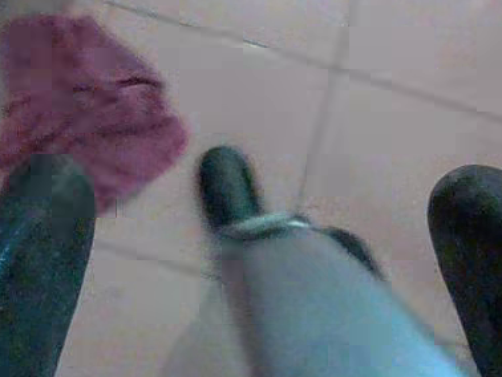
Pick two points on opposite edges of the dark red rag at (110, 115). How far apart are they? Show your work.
Real size ≈ 22.5 cm
Endpoints: (2, 106), (181, 121)
Apparent size = √((181 − 2)² + (121 − 106)²) = 180 px
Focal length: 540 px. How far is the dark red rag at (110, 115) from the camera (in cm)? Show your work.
Distance = focal length × real size ÷ apparent size = 540 × 22.5 ÷ 180 = 67.5 cm
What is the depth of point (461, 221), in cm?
9.1
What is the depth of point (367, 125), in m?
0.68
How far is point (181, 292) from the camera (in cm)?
68.2
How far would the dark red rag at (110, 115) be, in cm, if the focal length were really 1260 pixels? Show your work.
Distance = focal length × real size ÷ apparent size = 1260 × 22.5 ÷ 180 = 157.5 cm
